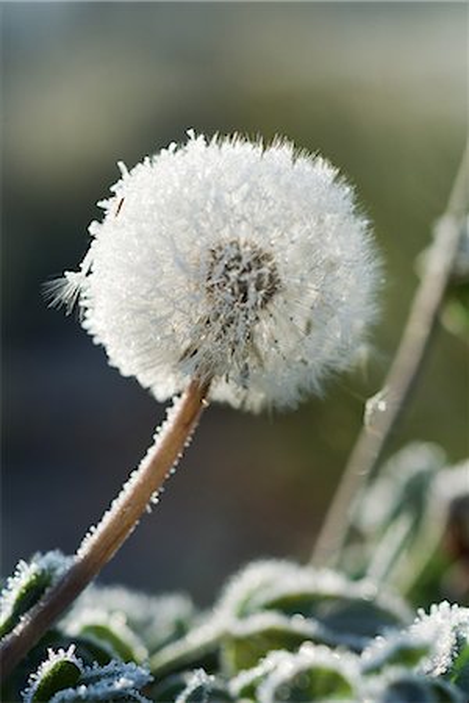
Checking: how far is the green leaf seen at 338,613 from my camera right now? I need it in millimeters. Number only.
249
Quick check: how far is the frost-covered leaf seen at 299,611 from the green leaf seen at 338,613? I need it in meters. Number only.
0.005
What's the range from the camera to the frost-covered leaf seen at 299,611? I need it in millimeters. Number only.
251
